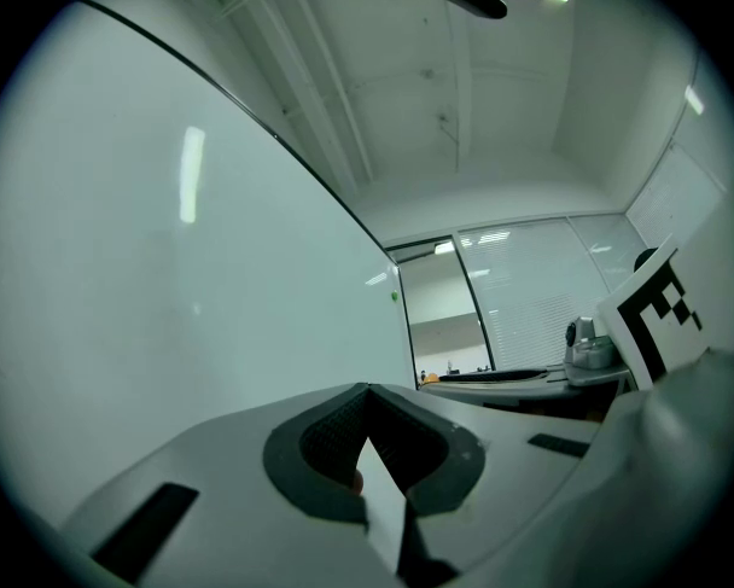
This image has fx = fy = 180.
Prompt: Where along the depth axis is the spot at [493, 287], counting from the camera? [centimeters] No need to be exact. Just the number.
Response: 120

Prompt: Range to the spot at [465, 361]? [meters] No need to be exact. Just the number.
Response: 2.64

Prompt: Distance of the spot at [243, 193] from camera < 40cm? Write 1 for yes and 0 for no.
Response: 1

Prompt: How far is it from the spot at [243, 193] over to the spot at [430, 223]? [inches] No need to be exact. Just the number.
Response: 64

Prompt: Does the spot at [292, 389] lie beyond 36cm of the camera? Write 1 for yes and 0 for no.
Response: 0

